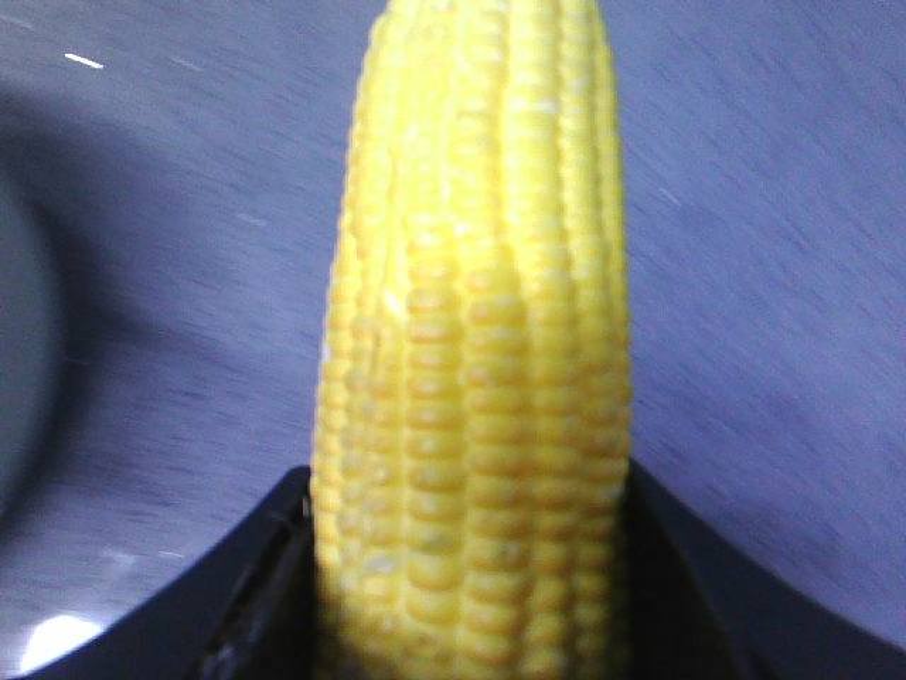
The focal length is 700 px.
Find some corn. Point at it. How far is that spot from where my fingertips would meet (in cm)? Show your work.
Where the fingertips would meet: pixel (466, 514), depth ≈ 11.7 cm
Corn: pixel (470, 459), depth ≈ 7.9 cm
Ahead = object depth − fingertip depth = 7.9 − 11.7 = -3.8 cm
Right of the fingertips ≈ 0.0 cm
Down from the fingertips ≈ -1.6 cm
Distance = √(ahead² + right² + down²) = √((-3.8)² + 0.0² + (-1.6)²) = 4.1 cm
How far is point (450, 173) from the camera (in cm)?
8.7
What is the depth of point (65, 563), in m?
0.289
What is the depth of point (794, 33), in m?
0.382
